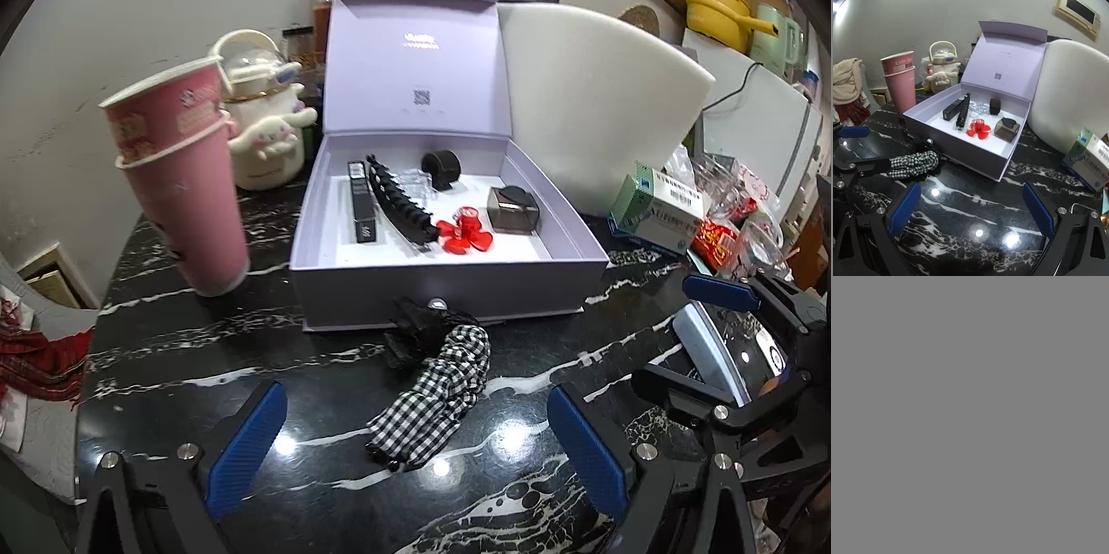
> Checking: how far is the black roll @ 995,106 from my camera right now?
roughly 32.7 cm
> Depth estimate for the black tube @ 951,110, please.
roughly 31.2 cm
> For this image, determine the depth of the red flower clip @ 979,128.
roughly 27.9 cm
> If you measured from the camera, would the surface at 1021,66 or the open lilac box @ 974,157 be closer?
the open lilac box @ 974,157
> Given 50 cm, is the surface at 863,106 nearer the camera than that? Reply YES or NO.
NO
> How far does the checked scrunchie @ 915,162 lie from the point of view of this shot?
roughly 19.0 cm
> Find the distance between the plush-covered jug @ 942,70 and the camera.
roughly 36.4 cm
